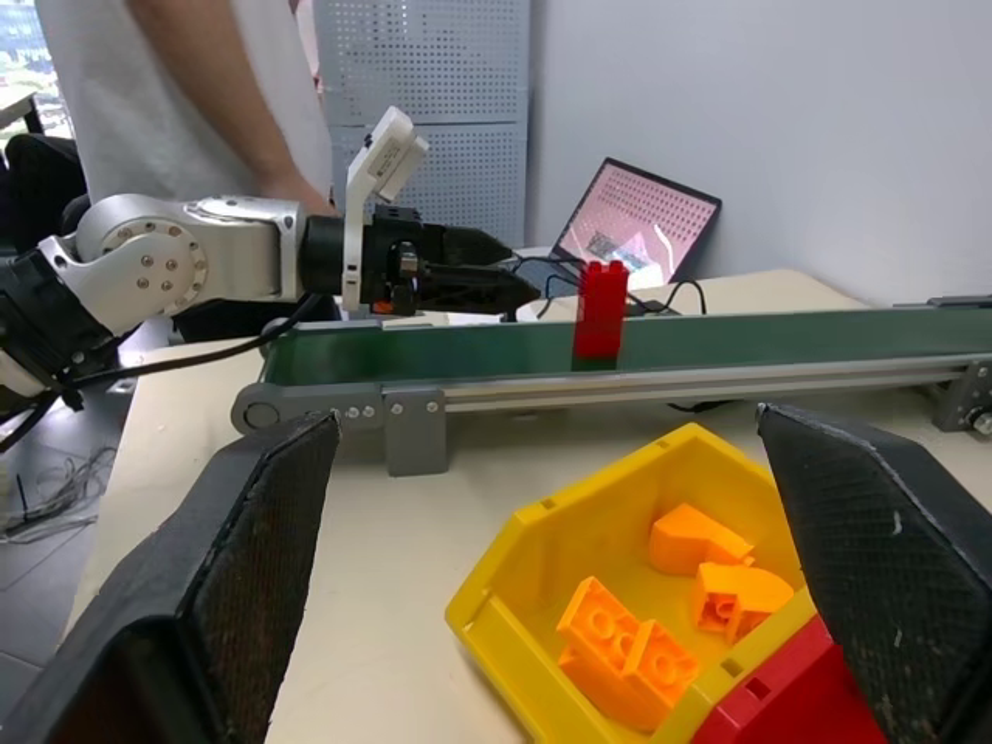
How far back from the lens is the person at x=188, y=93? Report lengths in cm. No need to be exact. 66cm
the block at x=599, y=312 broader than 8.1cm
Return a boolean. false
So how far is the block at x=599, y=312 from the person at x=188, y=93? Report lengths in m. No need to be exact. 0.53m
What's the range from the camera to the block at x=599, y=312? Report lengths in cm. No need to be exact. 43cm
